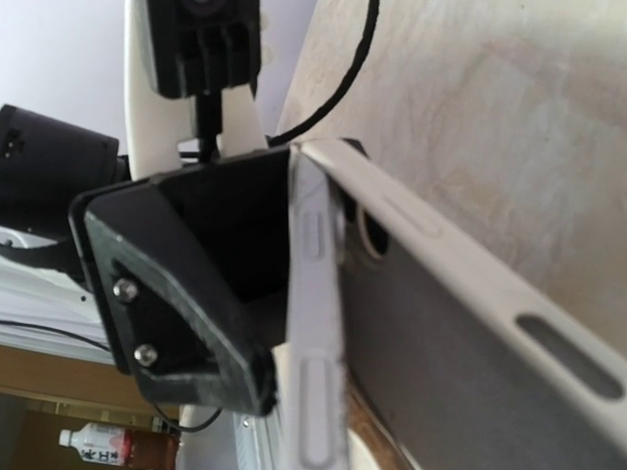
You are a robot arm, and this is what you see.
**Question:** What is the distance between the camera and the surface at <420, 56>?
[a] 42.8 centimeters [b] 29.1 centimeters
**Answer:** b

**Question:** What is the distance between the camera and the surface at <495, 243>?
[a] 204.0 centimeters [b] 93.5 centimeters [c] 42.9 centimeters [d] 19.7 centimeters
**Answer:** d

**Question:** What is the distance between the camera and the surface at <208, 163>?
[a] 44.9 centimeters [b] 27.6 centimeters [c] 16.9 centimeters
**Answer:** c

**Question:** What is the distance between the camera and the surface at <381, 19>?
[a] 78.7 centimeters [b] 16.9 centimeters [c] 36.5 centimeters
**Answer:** c

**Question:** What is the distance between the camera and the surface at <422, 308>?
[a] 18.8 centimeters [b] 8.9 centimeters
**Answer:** b

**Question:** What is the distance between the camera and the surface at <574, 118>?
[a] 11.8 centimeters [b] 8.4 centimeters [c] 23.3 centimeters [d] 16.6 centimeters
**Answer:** d

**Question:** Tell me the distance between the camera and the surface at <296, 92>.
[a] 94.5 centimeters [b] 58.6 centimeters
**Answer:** b

